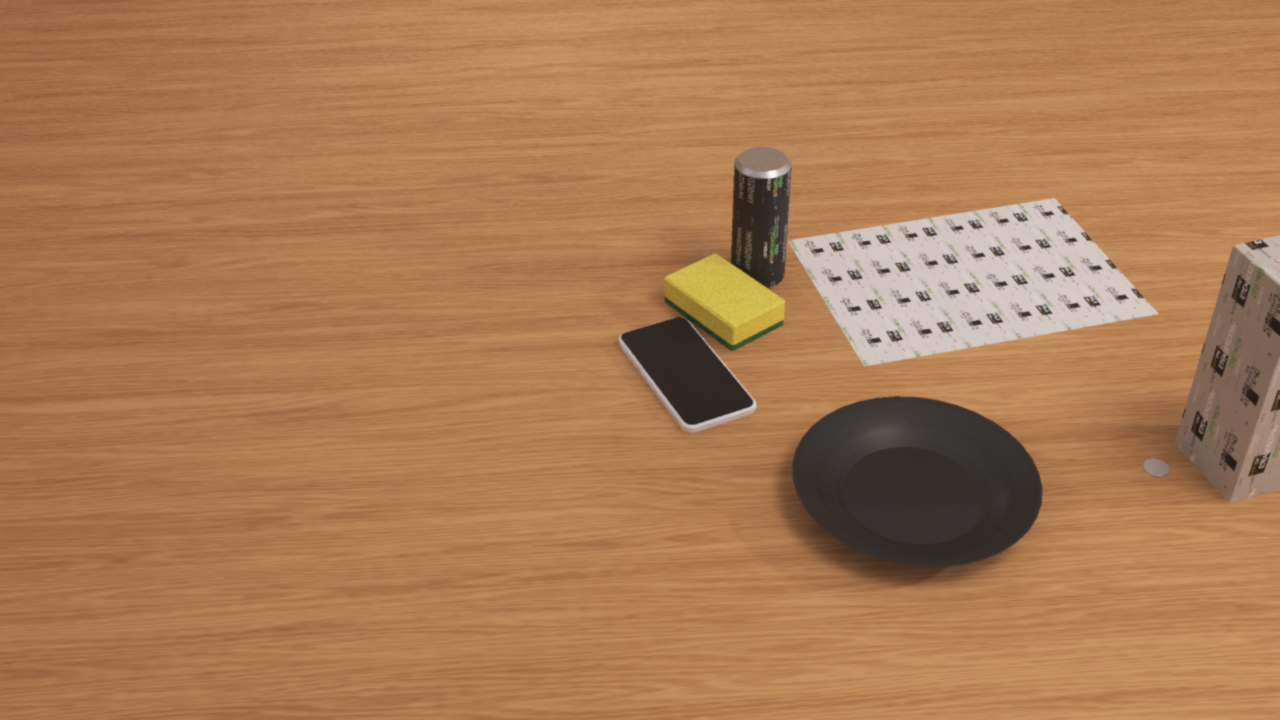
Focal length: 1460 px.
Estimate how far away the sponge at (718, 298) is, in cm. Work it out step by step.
True size ~ 10.8 cm
Edge pixels: (677, 271), (768, 332)
Size in pixels = sqrt((768 - 677)**2 + (332 - 271)**2) = 110 px
Distance from the camera = focal length * true size / size in pixels = 1460 * 10.8 / 110 = 143.3 cm
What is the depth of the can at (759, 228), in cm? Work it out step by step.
True size ~ 12.9 cm
Edge pixels: (757, 281), (763, 147)
Size in pixels = sqrt((763 - 757)**2 + (281 - 147)**2) = 134 px
Distance from the camera = focal length * true size / size in pixels = 1460 * 12.9 / 134 = 140.6 cm
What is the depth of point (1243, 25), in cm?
184.9
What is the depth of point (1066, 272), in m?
1.43
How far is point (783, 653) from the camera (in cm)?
106.5
